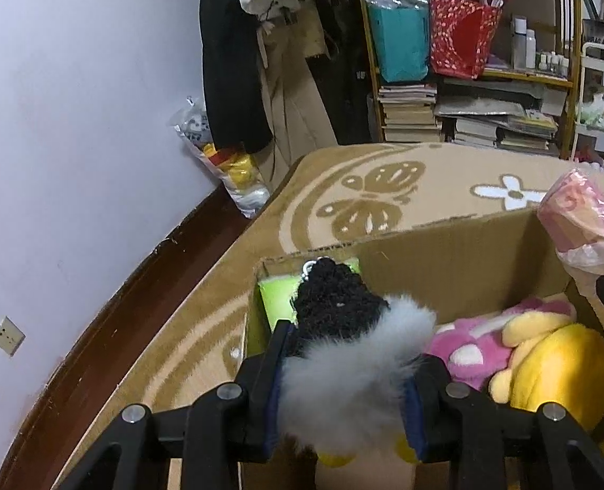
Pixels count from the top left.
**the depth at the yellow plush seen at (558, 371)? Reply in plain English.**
About 119 mm from the camera.

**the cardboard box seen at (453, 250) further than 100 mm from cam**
Yes.

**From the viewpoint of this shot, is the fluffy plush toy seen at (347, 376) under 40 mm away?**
No.

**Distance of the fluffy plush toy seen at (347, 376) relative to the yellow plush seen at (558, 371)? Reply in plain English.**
Roughly 125 mm.

